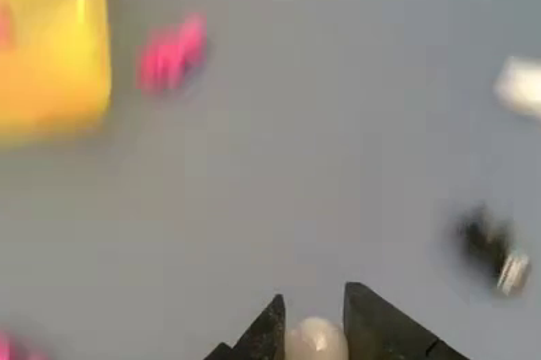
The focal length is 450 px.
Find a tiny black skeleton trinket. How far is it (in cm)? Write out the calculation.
Pixel: (486, 237)
Edges: (466, 217), (525, 282)
Apparent span = sqrt((525 - 466)^2 + (282 - 217)^2) = 88 px
Physical span: about 3.7 cm
Distance = focal length * physical span / apparent span = 450 * 3.7 / 88 = 18.9 cm
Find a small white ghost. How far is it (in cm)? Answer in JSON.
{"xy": [315, 344], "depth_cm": 9.6}
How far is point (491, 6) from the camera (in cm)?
22.3
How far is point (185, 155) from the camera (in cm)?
19.0
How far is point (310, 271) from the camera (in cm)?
18.2
